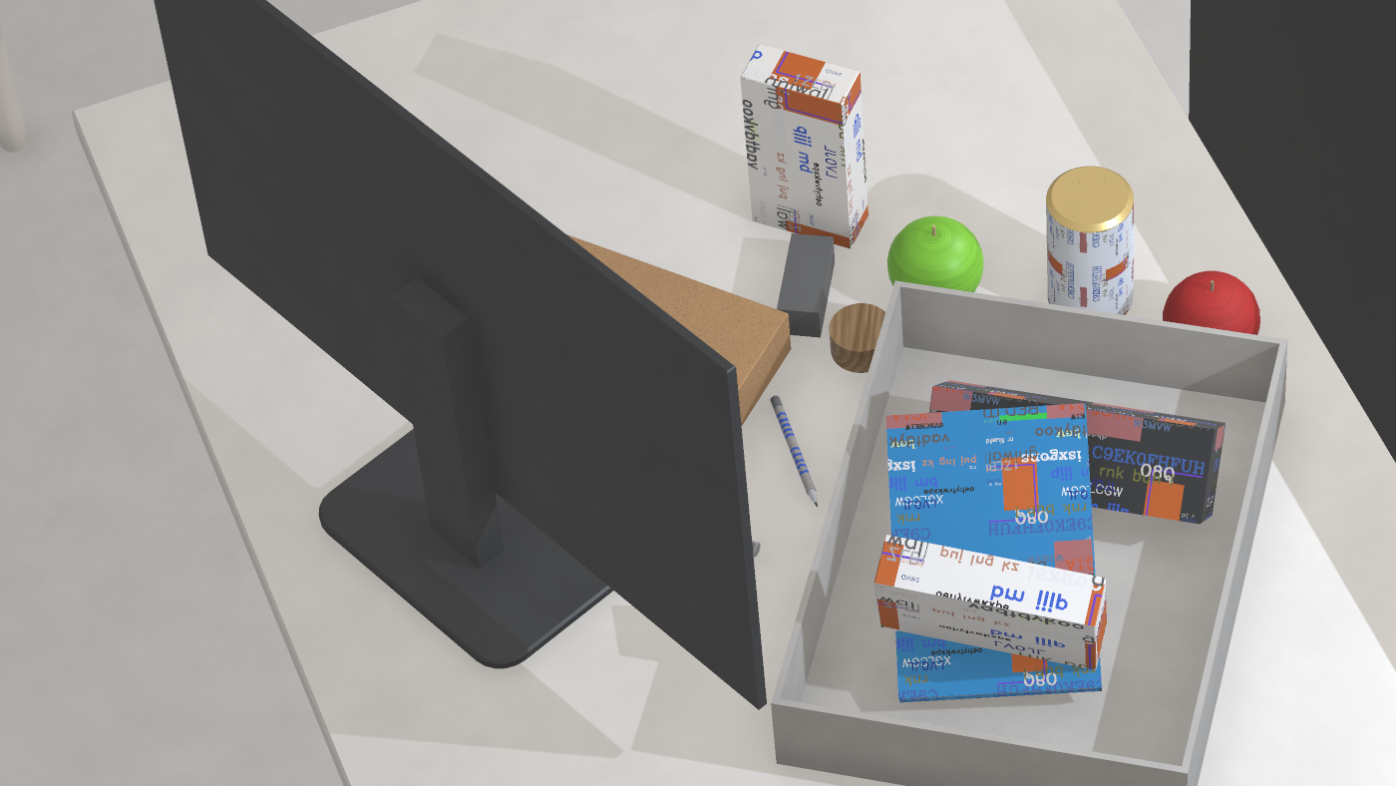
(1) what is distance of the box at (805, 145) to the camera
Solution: Approximately 3.9 m
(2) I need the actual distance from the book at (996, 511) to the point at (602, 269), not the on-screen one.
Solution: Approximately 0.5 m
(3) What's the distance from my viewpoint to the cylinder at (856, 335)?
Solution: Approximately 3.9 m
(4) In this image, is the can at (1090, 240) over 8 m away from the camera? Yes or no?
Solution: No
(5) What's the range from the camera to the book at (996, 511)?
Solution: Approximately 3.7 m
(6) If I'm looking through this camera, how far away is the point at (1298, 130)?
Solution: Approximately 4.4 m
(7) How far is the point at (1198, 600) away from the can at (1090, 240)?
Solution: Approximately 0.3 m
